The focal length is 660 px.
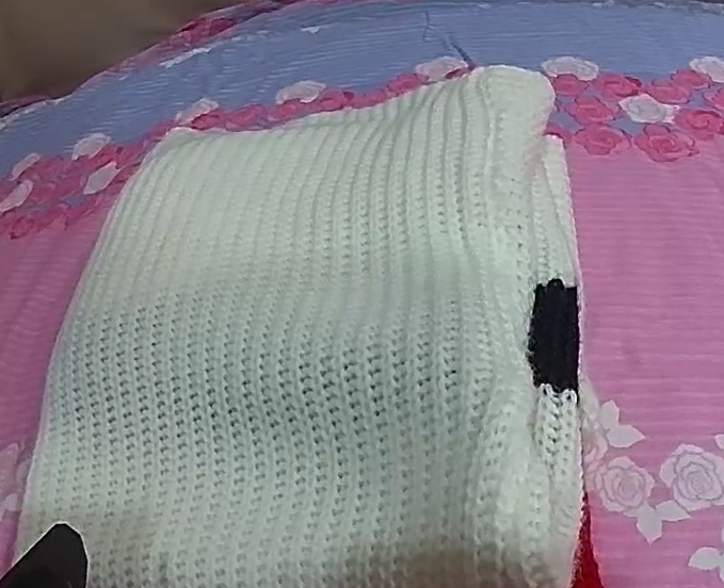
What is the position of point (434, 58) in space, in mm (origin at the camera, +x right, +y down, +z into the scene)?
(44, -180, 476)

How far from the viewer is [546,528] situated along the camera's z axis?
15.4cm

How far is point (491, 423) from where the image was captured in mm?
170

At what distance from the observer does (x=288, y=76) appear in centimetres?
50.5

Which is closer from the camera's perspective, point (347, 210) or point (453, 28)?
point (347, 210)

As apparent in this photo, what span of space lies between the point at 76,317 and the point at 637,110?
0.33 m

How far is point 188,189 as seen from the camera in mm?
299

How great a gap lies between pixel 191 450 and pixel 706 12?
20.63 inches

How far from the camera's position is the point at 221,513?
0.20m

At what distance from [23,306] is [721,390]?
1.282ft

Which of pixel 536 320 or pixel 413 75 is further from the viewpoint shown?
pixel 413 75

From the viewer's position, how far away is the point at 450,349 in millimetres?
189

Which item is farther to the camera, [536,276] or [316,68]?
[316,68]

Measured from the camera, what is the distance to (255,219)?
272 millimetres

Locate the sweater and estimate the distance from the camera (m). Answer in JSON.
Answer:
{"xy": [319, 390], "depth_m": 0.207}

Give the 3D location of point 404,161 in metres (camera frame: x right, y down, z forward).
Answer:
(0.015, -0.054, 0.265)

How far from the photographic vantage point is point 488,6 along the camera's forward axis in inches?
20.48
